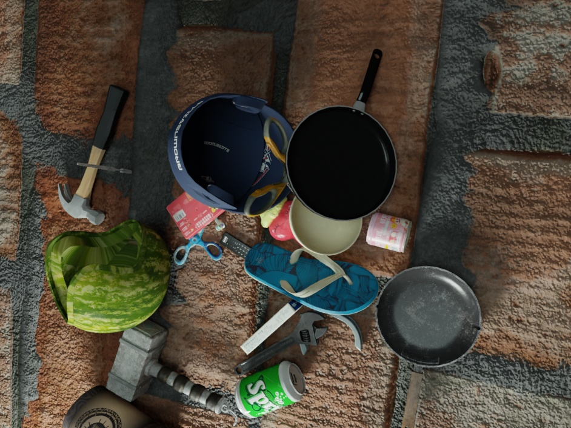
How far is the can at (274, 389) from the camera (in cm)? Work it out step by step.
Edge pixels: (236, 403), (304, 376)
True size ≈ 15.8 cm
Size in pixels = √((304 − 236)² + (403 − 376)²) = 73 px
Focal length ≈ 560 px
Distance = focal length × true size ÷ size in pixels = 560 × 15.8 ÷ 73 = 121.2 cm
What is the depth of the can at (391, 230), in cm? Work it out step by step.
Edge pixels: (368, 226), (408, 237)
True size ≈ 8.3 cm
Size in pixels = √((408 − 368)² + (237 − 226)²) = 41 px
Distance = focal length × true size ÷ size in pixels = 560 × 8.3 ÷ 41 = 113.4 cm
